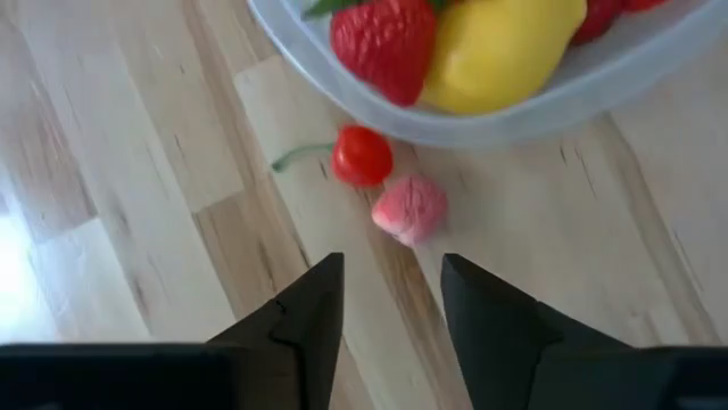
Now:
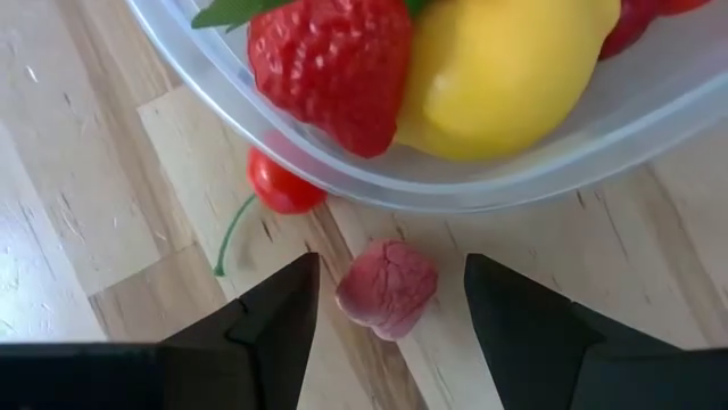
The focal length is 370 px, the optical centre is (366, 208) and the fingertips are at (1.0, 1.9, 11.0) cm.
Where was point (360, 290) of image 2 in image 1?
[390, 206]
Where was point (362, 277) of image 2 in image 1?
[393, 197]
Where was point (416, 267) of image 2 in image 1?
[433, 193]
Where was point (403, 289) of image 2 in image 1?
[422, 207]
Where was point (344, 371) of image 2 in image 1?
[375, 275]
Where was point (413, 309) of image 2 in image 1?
[429, 221]
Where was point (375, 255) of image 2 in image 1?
[404, 183]
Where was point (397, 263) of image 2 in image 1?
[419, 189]
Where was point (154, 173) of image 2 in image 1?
[241, 124]
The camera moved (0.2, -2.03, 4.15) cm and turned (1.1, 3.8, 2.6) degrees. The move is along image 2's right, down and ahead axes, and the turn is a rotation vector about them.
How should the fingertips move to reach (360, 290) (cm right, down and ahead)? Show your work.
Match in image 1: (390, 206)
Lens distortion: small
Without the rotation = (390, 206) rotated by (-1.1, -3.8, -2.6) degrees = (365, 213)
Parallax in y = 213 - 290 = -77 px
Pixels from centre = 213 - 208 = 5 px
Depth = (focal length * move down - pixels from centre * move ahead) / parallax = (370 * (-2.03) - 5 * 4.15) / (-77) = (-751.1 - 20.75) / (-77) = -771.85 / (-77) = 10.0 cm
Right of the camera = (x - centre x) * depth / focal length = (360 - 366) * 10.0 / 370 = -0.2 cm
Down from the camera = (y - centre y) * depth / focal length = (290 - 208) * 10.0 / 370 = 2.2 cm
From the fingertips = (right, down, depth) - fingertips = (-0.2, 2.2, 10.0) - (1.0, 1.9, 11.0) = (-1.2, 0.3, -1.0) cm
Would the fingertips close on that exact spot? yes
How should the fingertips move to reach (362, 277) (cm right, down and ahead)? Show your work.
Match in image 1: (393, 197)
Lens distortion: small
Without the rotation = (393, 197) rotated by (-1.1, -3.8, -2.6) degrees = (368, 203)
Parallax in y = 203 - 277 = -74 px
Pixels from centre = 203 - 208 = -5 px
Depth = (focal length * move down - pixels from centre * move ahead) / parallax = (370 * (-2.03) - (-5) * 4.15) / (-74) = (-751.1 - (-20.75)) / (-74) = -730.35 / (-74) = 9.9 cm
Right of the camera = (x - centre x) * depth / focal length = (362 - 366) * 9.9 / 370 = -0.1 cm
Down from the camera = (y - centre y) * depth / focal length = (277 - 208) * 9.9 / 370 = 1.8 cm
From the fingertips = (right, down, depth) - fingertips = (-0.1, 1.8, 9.9) - (1.0, 1.9, 11.0) = (-1.1, -0.1, -1.1) cm
Would the fingertips close on that exact spot? yes
